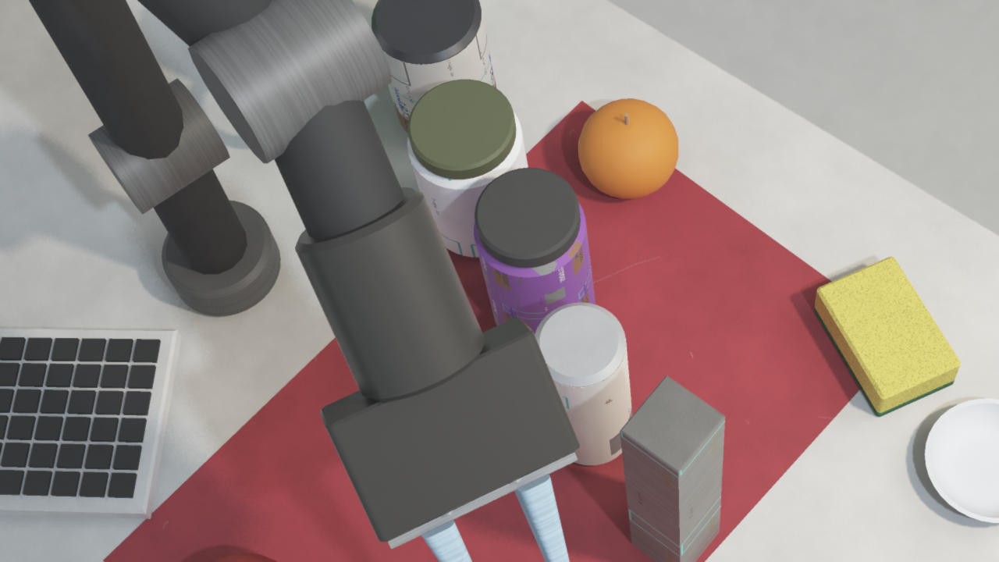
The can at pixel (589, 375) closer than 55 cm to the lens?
No.
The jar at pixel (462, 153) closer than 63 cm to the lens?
No.
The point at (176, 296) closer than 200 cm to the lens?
Yes.
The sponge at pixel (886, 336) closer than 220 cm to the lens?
Yes.
